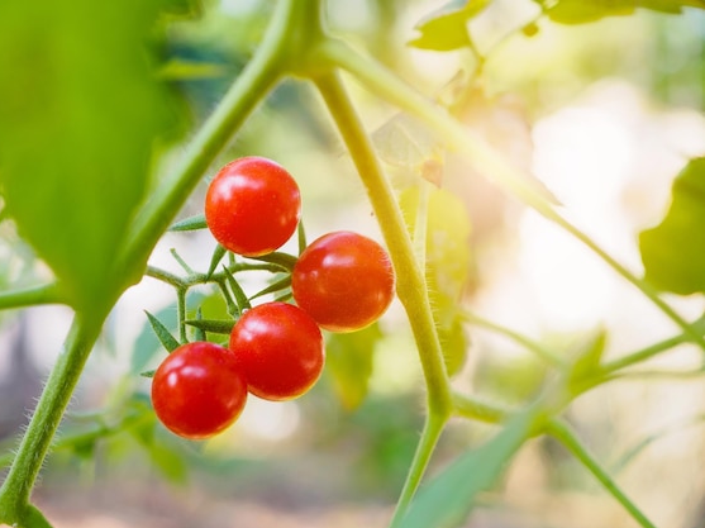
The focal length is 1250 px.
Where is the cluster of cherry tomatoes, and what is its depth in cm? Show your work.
Position in the image: (271, 327)
Edges: (200, 438), (299, 193)
Size in the image = √((299 − 200)² + (438 − 193)²) = 264 px
Physical size ≈ 5.7 cm
Depth = focal length × physical size ÷ size in the image = 1250 × 5.7 ÷ 264 = 27.0 cm
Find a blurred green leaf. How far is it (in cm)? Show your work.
Position in the image: (443, 264)
Edges: (434, 189), (457, 371)
Size in the image = √((457 − 434)² + (371 − 189)²) = 183 px
Physical size ≈ 5.1 cm
Depth = focal length × physical size ÷ size in the image = 1250 × 5.1 ÷ 183 = 34.8 cm
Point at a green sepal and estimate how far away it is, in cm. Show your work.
Position in the image: (212, 326)
Edges: (185, 323), (232, 327)
Size in the image = √((232 − 185)² + (327 − 323)²) = 47 px
Physical size ≈ 1.1 cm
Depth = focal length × physical size ÷ size in the image = 1250 × 1.1 ÷ 47 = 29.3 cm
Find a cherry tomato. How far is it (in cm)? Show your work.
Position in the image: (343, 281)
Edges: (293, 277), (394, 285)
Size in the image = √((394 − 293)² + (285 − 277)²) = 101 px
Physical size ≈ 2.2 cm
Depth = focal length × physical size ÷ size in the image = 1250 × 2.2 ÷ 101 = 27.2 cm
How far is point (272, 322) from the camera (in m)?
0.270
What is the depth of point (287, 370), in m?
0.274
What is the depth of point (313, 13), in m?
0.220
